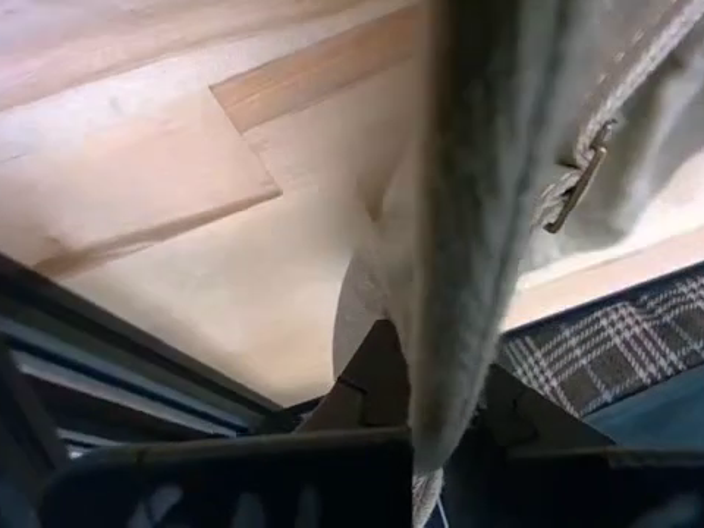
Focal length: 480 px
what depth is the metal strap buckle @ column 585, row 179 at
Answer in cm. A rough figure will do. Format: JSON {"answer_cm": 17}
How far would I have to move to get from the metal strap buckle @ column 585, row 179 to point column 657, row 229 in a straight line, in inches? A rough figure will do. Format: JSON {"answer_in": 4}
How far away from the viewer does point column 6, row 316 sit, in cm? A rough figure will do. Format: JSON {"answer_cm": 15}
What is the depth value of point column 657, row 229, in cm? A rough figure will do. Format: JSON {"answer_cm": 23}
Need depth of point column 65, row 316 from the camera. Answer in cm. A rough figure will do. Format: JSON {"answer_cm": 17}
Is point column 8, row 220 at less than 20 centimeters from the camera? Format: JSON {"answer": true}
